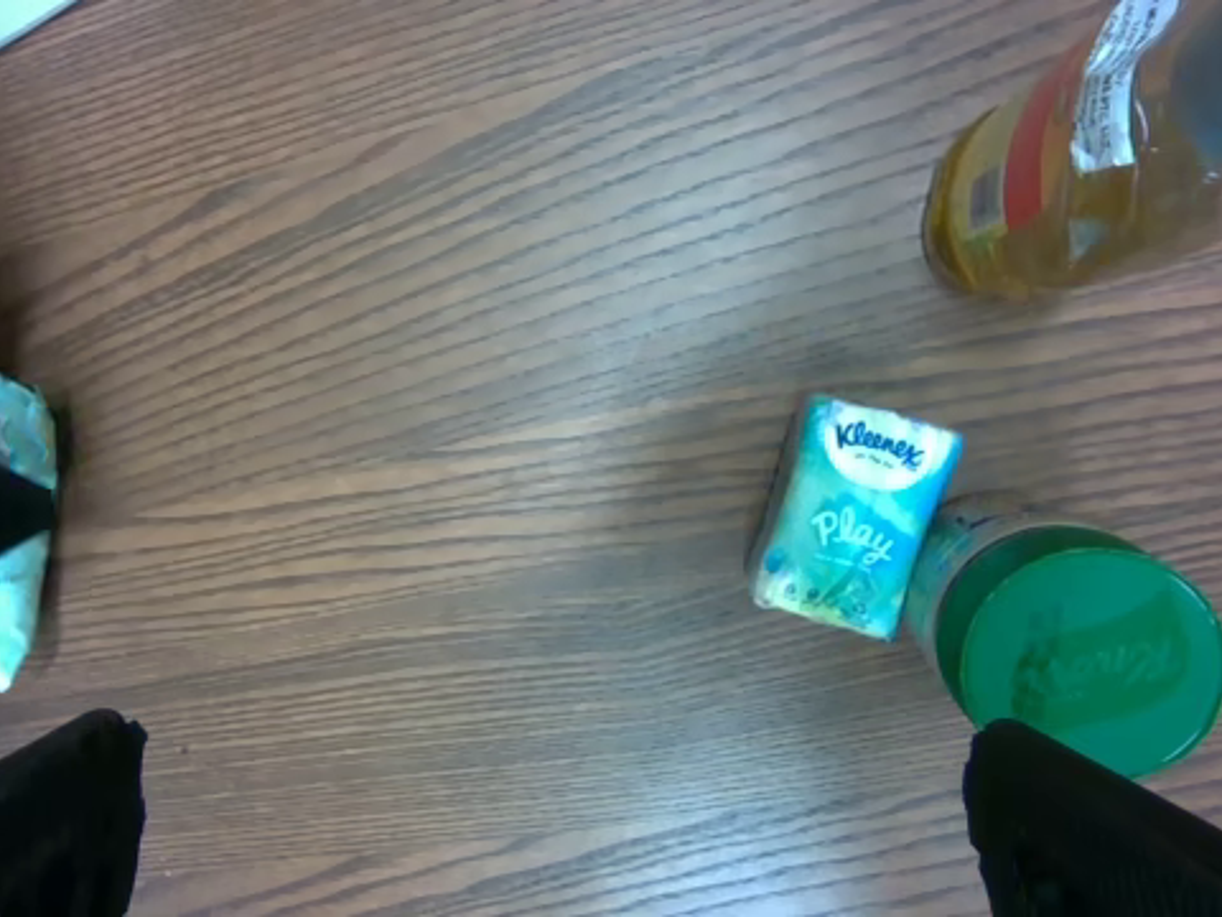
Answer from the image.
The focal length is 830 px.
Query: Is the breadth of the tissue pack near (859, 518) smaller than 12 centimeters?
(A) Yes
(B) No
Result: A
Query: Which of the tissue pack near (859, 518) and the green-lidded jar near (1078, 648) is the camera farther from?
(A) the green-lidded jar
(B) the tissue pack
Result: B
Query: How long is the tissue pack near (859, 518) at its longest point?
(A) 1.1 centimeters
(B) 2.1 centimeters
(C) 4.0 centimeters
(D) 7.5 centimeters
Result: D
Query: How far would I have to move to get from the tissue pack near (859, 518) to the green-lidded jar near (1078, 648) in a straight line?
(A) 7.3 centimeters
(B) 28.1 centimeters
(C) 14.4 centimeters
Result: A
